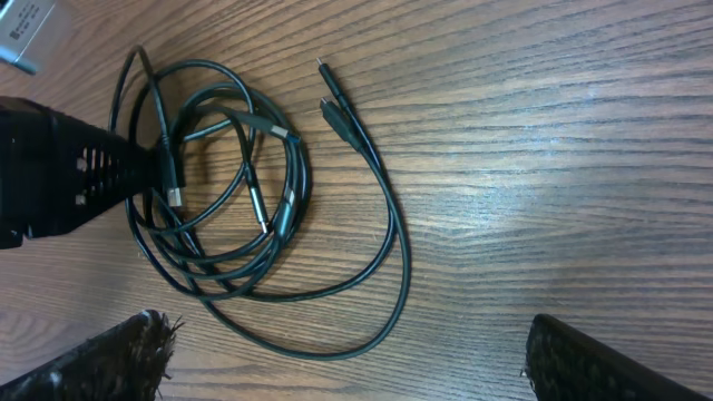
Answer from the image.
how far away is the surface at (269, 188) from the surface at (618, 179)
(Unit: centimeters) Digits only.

19.1

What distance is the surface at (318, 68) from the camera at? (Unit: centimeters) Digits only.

22.6

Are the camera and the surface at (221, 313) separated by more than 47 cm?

No.

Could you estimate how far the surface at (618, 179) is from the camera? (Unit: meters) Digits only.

0.157

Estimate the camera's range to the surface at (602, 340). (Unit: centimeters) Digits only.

15.7

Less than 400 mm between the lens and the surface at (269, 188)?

Yes.

